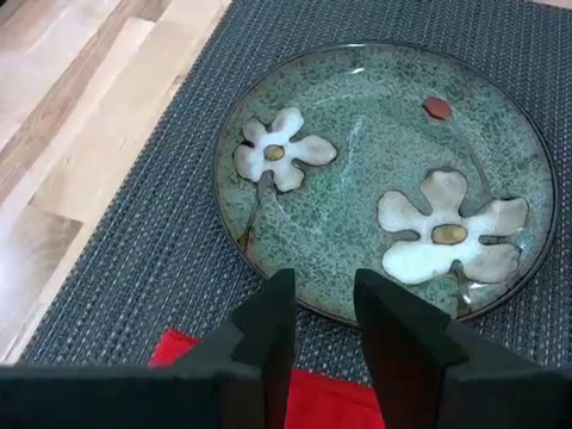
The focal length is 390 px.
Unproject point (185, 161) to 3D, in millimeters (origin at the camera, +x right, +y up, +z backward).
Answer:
(-68, 36, -263)

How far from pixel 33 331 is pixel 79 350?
1.21 inches

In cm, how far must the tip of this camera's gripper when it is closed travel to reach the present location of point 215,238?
13.9

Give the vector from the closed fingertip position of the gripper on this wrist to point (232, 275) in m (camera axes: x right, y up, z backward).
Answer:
(-0.042, -0.016, -0.117)

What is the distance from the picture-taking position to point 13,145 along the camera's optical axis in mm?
275

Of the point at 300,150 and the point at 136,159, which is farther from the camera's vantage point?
the point at 136,159

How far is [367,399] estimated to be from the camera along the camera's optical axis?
18.8 cm

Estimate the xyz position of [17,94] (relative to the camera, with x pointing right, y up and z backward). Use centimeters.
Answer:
(-20.7, 9.2, -29.8)

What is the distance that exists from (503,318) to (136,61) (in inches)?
12.42

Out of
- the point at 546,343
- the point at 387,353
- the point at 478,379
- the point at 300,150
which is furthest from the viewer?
the point at 546,343

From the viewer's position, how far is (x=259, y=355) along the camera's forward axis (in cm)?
6.0

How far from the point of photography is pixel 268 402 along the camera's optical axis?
0.061m

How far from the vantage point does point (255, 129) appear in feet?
0.516

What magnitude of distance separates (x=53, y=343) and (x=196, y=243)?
0.311 feet

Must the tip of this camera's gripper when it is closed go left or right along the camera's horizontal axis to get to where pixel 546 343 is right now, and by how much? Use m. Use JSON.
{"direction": "right", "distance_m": 0.128}

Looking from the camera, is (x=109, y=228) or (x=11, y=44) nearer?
(x=109, y=228)

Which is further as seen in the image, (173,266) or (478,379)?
(173,266)

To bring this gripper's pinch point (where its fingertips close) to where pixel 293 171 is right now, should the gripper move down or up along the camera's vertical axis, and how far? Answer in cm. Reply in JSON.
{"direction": "up", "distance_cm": 3.8}

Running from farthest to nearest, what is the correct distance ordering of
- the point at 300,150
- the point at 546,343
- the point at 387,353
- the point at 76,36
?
1. the point at 76,36
2. the point at 546,343
3. the point at 300,150
4. the point at 387,353

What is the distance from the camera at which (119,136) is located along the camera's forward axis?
0.275 m

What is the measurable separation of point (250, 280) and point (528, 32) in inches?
11.71

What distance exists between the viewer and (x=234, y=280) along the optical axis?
22.5 centimetres

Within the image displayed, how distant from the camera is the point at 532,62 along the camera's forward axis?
0.293 metres

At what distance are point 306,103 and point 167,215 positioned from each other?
0.125 meters

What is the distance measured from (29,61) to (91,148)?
114 mm

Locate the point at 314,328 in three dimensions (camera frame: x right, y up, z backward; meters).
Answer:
(0.015, -0.062, -0.210)

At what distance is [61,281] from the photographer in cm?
22.9
